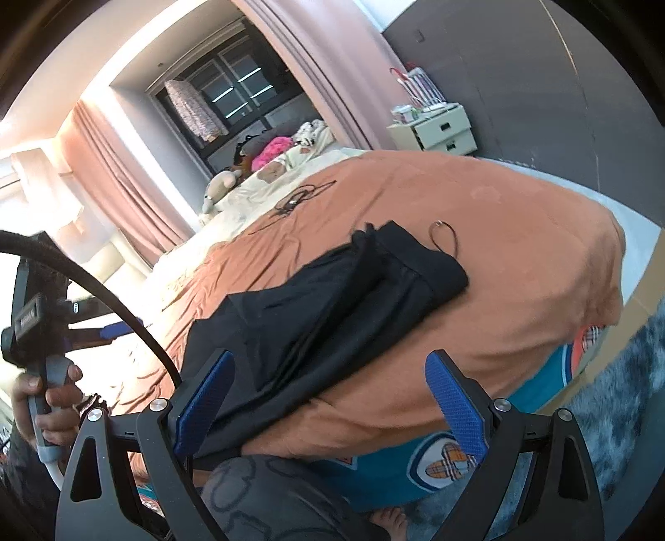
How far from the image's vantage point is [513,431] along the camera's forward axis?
52mm

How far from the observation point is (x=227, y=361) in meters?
0.10

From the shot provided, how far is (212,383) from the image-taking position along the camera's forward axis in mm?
83

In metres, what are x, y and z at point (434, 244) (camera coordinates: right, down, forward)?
(0.153, -0.049, 0.355)

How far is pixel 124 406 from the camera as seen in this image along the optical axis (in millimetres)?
426

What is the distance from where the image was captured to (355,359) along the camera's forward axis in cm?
24.8

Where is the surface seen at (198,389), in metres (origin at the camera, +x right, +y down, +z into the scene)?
(-0.045, 0.038, 0.077)

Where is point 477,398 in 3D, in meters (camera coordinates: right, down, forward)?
(0.050, 0.040, 0.071)

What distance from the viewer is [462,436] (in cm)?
6.7

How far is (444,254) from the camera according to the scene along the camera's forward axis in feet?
0.88

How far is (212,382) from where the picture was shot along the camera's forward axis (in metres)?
0.08

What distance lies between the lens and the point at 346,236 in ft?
1.78
